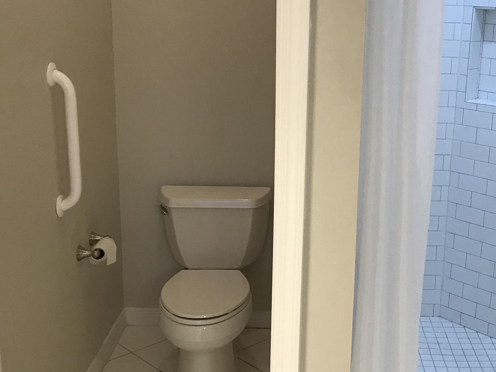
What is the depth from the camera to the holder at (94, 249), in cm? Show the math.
Edge pixels: (76, 249), (115, 249)
Actual size across the view ≈ 15.3 cm
Size in pixels = 115 - 76 = 39 px
Focal length ≈ 720 px
Distance from the camera = focal length × actual size / size in pixels = 720 × 15.3 / 39 = 282.5 cm
